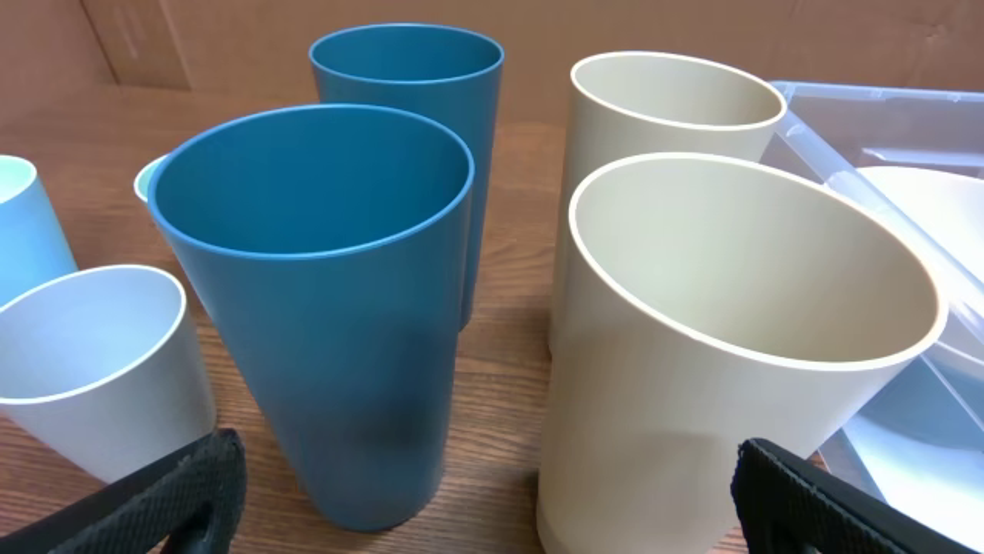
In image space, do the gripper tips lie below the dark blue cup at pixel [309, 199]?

Yes.

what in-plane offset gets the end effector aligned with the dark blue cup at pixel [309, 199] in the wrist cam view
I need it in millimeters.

Adjust 69 mm left and 17 mm up.

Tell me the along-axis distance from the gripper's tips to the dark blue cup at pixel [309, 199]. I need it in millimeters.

110 mm.

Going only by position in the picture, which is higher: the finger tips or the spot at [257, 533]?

The finger tips are higher in the picture.

